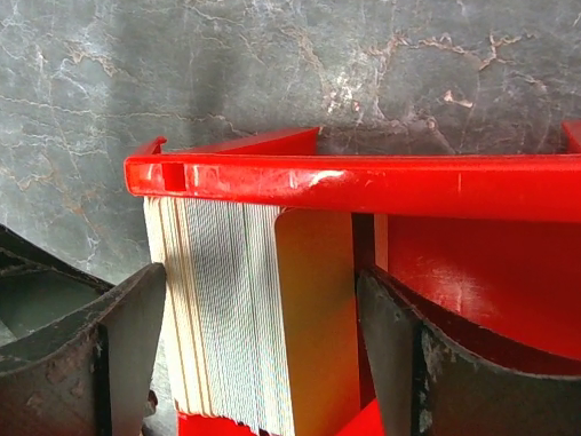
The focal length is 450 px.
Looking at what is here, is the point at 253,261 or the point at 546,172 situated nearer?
the point at 546,172

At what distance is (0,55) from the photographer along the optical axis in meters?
0.244

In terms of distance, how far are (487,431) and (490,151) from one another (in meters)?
0.105

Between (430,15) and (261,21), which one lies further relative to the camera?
(261,21)

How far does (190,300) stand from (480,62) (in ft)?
0.393

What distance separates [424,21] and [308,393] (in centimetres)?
12.4

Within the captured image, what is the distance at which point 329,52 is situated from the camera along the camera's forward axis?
0.162m

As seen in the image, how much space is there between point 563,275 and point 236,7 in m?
0.150

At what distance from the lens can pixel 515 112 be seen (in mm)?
142

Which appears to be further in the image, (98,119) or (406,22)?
(98,119)

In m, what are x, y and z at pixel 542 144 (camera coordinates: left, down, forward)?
(-0.077, -0.023, 0.142)

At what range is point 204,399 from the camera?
159 millimetres

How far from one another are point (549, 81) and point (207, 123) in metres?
0.127

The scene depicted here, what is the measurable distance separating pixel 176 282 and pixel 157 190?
0.047 m

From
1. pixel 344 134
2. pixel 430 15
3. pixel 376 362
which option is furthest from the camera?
pixel 344 134

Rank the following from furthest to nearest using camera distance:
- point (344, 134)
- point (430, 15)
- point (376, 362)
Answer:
point (344, 134) > point (430, 15) > point (376, 362)

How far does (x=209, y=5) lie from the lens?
0.586 feet

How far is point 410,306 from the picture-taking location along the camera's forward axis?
0.346ft

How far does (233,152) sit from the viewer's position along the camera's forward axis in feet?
0.423

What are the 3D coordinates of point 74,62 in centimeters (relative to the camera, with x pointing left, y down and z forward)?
(10.9, -7.9, 22.0)

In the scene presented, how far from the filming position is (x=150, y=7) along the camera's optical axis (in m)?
0.191

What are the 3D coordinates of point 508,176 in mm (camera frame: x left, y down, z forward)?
(-35, -7, 75)

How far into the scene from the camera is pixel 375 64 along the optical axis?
157 millimetres
